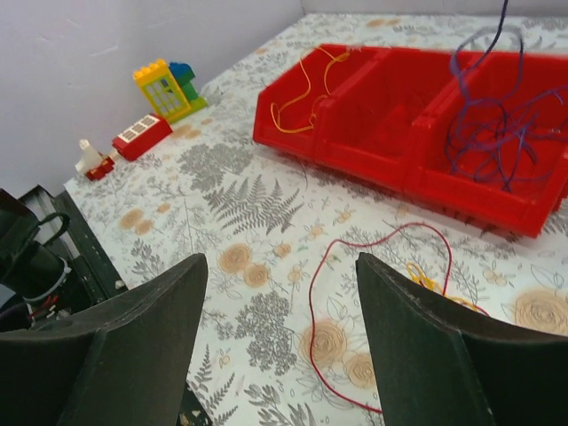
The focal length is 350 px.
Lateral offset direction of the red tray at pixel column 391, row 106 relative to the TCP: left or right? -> right
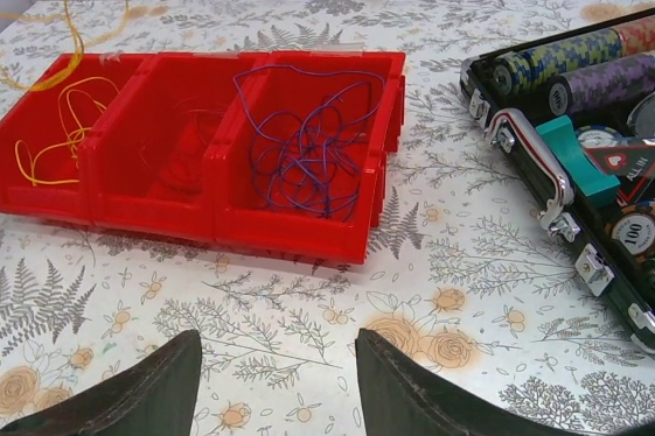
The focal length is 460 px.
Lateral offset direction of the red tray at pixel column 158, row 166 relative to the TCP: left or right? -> left
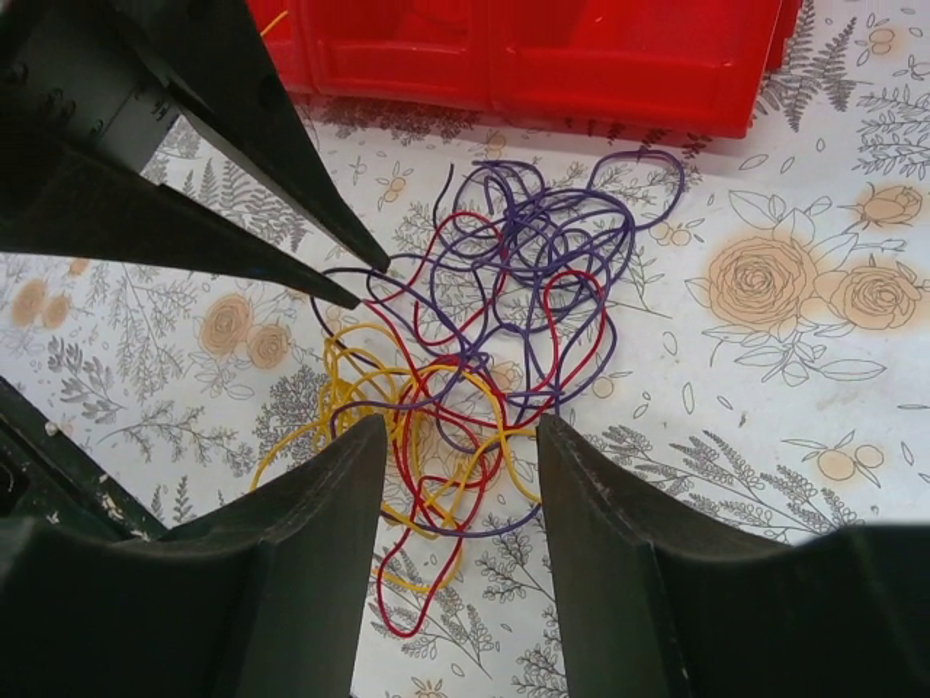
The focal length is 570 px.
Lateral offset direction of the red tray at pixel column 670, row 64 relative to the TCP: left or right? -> right
